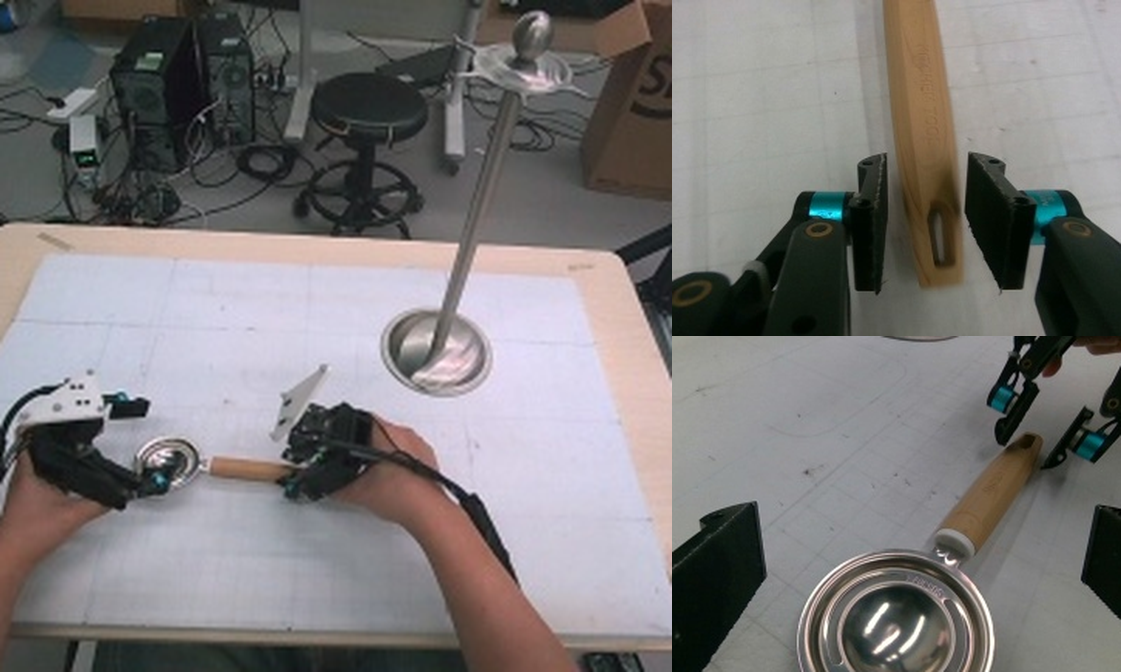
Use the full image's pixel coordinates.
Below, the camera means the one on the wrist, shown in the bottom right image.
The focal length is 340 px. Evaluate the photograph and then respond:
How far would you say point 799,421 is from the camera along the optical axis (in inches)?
8.91

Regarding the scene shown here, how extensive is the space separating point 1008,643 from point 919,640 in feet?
0.13

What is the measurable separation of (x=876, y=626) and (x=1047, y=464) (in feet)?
0.47

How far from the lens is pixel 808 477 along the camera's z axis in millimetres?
192

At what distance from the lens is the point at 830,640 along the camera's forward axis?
0.426 feet

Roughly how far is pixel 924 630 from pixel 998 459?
11.2 centimetres

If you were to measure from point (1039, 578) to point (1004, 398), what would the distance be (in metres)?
0.11

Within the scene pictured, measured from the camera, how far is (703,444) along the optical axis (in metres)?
0.20

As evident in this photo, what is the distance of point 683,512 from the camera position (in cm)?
16.6

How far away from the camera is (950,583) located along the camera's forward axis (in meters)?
0.15

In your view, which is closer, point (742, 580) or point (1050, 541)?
point (742, 580)

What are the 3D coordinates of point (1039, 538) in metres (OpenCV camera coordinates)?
(0.078, 0.019, 0.184)

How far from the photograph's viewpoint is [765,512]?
172mm

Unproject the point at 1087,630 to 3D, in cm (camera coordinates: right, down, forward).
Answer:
(8.5, 5.7, 15.1)

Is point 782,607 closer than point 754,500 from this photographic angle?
Yes

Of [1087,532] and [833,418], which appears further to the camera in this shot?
[833,418]

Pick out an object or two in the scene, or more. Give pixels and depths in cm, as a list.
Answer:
- round bowl (895, 617): 13.9 cm

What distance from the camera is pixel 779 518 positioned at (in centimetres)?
17.1
